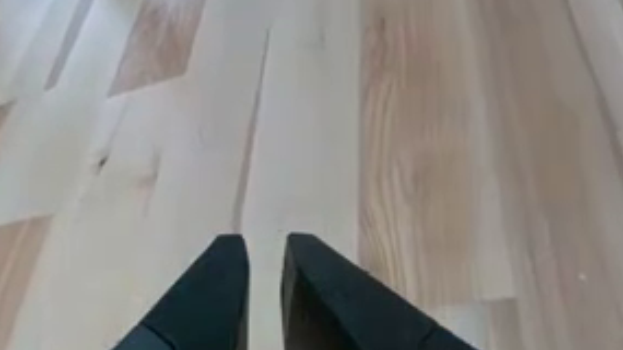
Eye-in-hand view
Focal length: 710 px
How much distance separates the camera from the spot at (252, 184)?
Options: 280mm | 138mm

280mm

Is the spot at (154, 261) or the spot at (374, 335) the nearer one?
Options: the spot at (154, 261) | the spot at (374, 335)

the spot at (374, 335)

What's the range from the camera to the spot at (304, 331)?
Options: 43mm | 93mm

93mm

